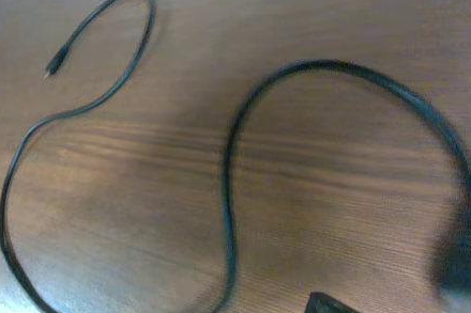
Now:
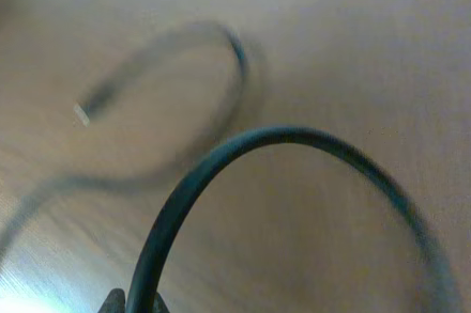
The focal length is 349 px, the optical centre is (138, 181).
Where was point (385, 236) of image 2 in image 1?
[249, 68]
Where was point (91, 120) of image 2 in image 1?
[54, 76]
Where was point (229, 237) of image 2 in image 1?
[161, 108]
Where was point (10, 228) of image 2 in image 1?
[8, 172]
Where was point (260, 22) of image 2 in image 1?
out of view
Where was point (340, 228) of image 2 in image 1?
[224, 74]
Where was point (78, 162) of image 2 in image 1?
[51, 107]
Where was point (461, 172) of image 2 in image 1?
[282, 18]
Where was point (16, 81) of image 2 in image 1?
out of view
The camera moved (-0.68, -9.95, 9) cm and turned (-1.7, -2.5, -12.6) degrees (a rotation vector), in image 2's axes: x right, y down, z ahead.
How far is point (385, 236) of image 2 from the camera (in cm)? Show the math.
Same point in image 1: (249, 68)
Lens distortion: small
With the camera's turn undone = (249, 68) rotated by (1.7, 2.5, 12.6) degrees = (291, 84)
Parallax in y = 84 - 236 = -152 px
Pixels from centre = 84 - 181 = -97 px
Depth = (focal length × move down - pixels from centre × move ahead) / parallax = (349 × (-9.95) - (-97) × 9) / (-152) = (-3472.55 - (-873)) / (-152) = -2599.55 / (-152) = 17.1 cm
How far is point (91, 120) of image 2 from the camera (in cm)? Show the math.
Same point in image 1: (54, 76)
Lens distortion: small
With the camera's turn undone = (54, 76) rotated by (1.7, 2.5, 12.6) degrees = (95, 51)
Parallax in y = 51 - 120 = -69 px
Pixels from centre = 51 - 181 = -130 px
Depth = (focal length × move down - pixels from centre × move ahead) / parallax = (349 × (-9.95) - (-130) × 9) / (-69) = (-3472.55 - (-1170)) / (-69) = -2302.55 / (-69) = 33.4 cm
